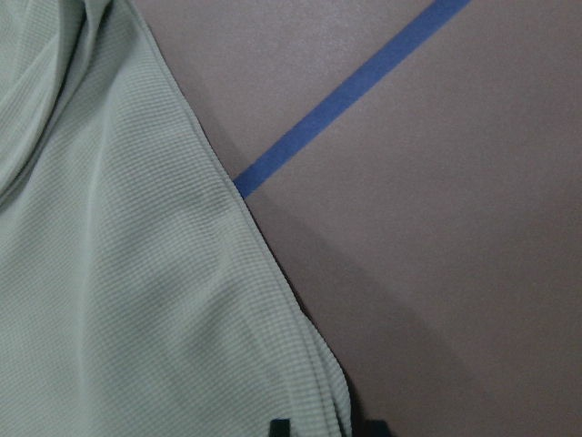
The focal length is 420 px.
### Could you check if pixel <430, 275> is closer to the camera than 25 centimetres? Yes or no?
yes

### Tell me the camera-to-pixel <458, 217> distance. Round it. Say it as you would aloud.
sixteen centimetres

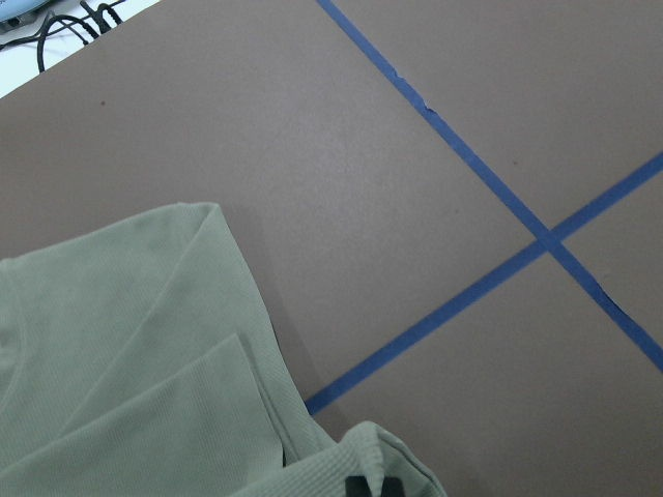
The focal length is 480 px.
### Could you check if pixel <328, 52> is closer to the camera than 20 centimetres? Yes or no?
no

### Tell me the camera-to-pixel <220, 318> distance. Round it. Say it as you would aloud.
thirty-two centimetres

